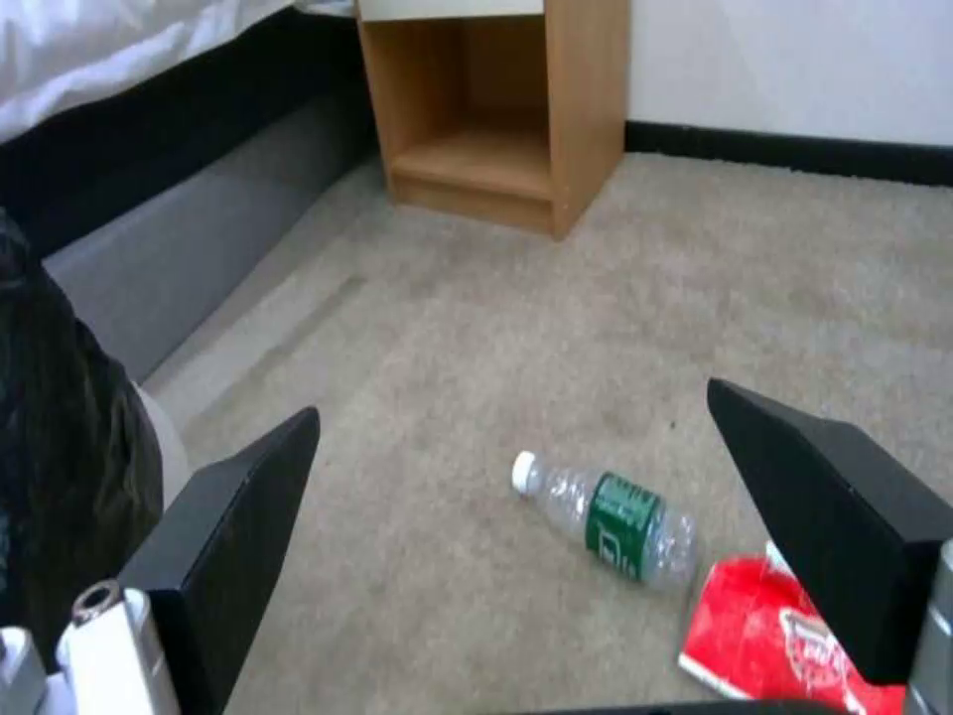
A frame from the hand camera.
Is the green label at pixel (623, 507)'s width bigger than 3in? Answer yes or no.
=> No
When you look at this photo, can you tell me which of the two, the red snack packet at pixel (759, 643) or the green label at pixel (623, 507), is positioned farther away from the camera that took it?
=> The farther one is the green label.
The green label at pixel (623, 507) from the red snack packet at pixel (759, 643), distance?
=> 12.2cm
